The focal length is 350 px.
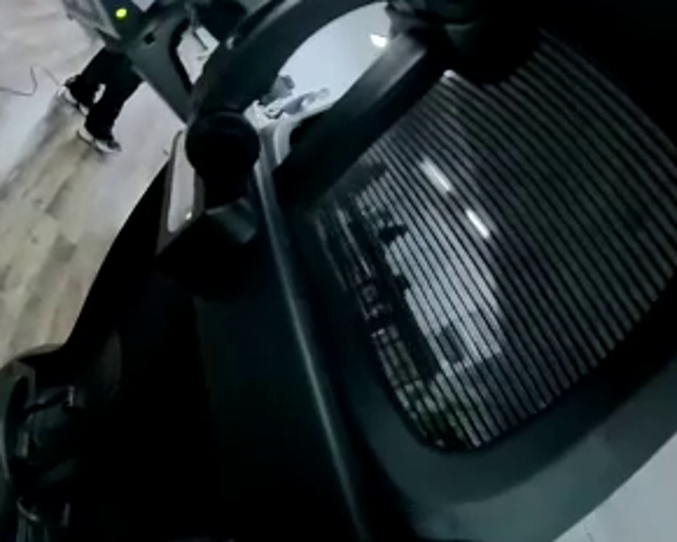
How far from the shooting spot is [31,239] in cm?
108.2

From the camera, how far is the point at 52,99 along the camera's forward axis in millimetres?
1570

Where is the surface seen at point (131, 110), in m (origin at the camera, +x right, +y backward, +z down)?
(-1.472, -2.366, -1.247)

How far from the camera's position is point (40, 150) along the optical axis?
1.338 metres

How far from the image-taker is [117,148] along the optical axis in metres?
1.962

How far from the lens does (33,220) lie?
113.4cm

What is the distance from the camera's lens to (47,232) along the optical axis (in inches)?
46.12

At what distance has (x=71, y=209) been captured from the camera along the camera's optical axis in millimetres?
1359

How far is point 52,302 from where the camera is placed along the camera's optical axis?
1036mm

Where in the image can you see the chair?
(549,220)
